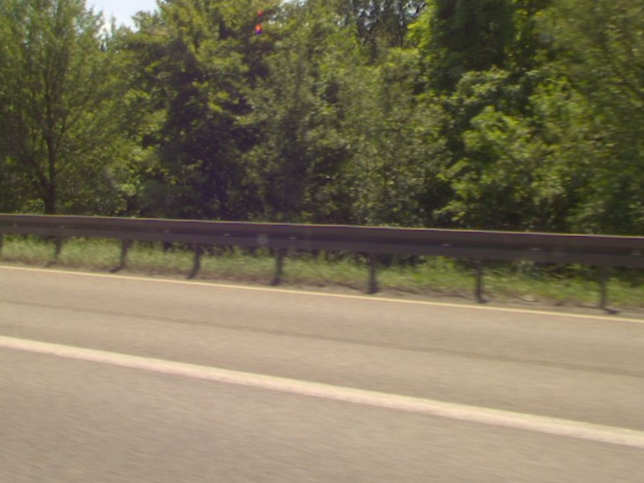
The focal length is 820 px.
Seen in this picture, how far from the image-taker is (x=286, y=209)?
2094 cm

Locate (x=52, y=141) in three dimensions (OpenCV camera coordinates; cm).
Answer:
(-739, -259, 2173)

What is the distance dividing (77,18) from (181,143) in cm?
541

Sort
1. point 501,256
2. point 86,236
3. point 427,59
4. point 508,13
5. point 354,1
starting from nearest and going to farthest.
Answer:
point 501,256 < point 86,236 < point 508,13 < point 427,59 < point 354,1

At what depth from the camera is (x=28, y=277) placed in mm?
10838

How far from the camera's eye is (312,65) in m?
23.0

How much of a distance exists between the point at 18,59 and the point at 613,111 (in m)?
13.6

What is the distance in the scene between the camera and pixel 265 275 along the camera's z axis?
11.0 meters

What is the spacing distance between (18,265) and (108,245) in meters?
1.61

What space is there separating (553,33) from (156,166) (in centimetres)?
1336

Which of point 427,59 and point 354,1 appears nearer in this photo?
point 427,59

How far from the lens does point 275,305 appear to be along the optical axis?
8.96 m

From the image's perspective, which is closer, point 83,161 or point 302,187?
point 302,187

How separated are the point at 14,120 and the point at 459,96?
1265cm

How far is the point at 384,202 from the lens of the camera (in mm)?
21259

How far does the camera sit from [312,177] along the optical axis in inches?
777

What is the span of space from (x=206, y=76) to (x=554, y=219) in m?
9.74

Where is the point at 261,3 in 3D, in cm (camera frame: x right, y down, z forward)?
(-171, -650, 2287)

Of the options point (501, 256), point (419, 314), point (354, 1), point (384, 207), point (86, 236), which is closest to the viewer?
point (419, 314)

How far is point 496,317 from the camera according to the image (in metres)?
8.49

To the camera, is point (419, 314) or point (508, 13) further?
point (508, 13)

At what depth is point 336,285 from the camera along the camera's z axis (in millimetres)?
10477

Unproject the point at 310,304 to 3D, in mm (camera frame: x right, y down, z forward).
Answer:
(-148, 644, 9077)
